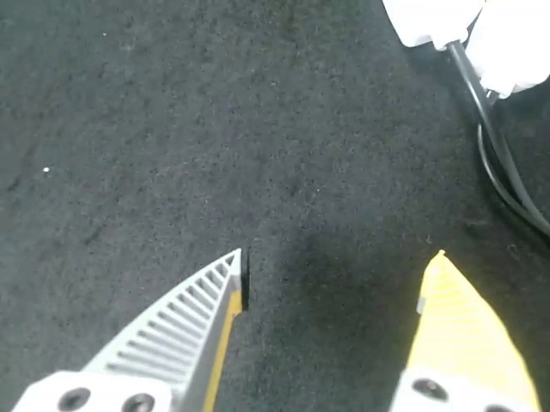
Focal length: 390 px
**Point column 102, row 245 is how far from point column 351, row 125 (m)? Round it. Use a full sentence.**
In the real scene, point column 351, row 125 and point column 102, row 245 are separated by 0.11 metres, point to point.

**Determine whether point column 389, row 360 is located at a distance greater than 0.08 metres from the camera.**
Yes

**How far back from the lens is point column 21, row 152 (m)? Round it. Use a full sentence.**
Seen from the camera, point column 21, row 152 lies at a depth of 0.16 metres.

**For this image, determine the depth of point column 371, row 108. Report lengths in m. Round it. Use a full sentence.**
Along the camera's viewing axis, point column 371, row 108 is 0.16 metres out.

